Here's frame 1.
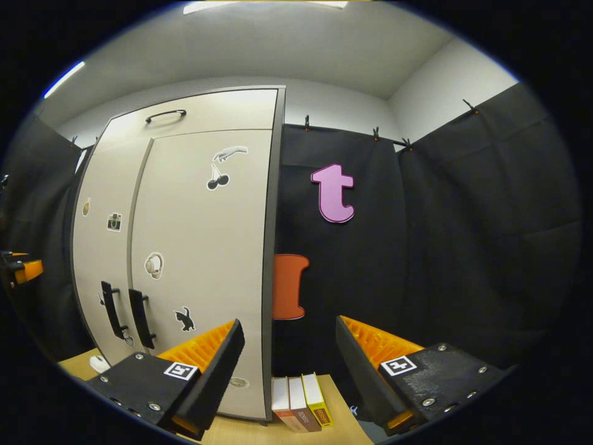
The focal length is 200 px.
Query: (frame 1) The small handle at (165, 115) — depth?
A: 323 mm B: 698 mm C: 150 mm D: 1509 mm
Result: A
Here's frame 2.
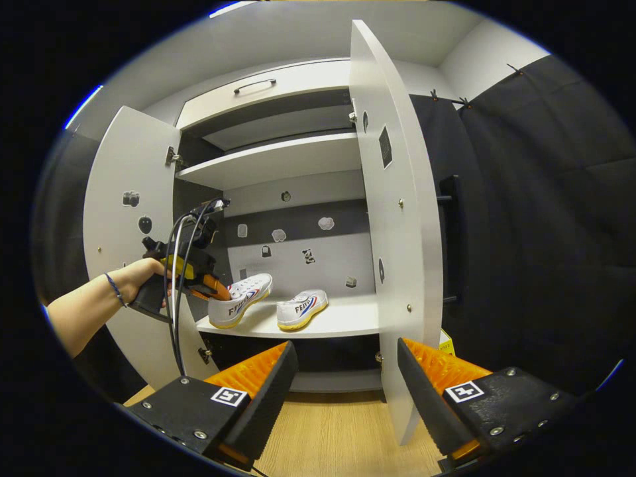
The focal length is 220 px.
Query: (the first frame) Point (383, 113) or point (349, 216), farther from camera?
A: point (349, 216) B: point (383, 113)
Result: B
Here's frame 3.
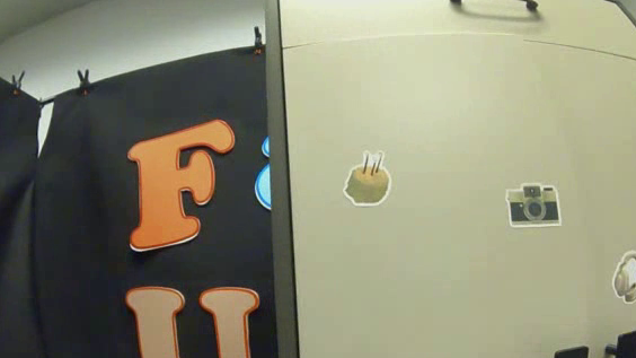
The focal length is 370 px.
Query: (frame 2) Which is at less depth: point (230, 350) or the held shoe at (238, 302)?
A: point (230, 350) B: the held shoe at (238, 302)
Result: B
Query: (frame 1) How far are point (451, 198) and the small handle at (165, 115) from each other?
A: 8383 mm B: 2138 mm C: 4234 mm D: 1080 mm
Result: D
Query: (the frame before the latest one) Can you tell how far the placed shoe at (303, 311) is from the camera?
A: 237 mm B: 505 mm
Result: B
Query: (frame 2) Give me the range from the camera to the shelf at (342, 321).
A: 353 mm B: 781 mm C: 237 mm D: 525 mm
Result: D
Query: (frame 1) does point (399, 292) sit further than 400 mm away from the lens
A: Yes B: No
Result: A
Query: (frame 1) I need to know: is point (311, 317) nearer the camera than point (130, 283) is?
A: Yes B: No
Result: B
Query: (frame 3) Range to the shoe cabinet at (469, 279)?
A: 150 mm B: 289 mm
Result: B
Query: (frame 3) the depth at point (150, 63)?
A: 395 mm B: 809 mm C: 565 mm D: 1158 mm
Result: D
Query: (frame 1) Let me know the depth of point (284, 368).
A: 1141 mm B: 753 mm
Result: B
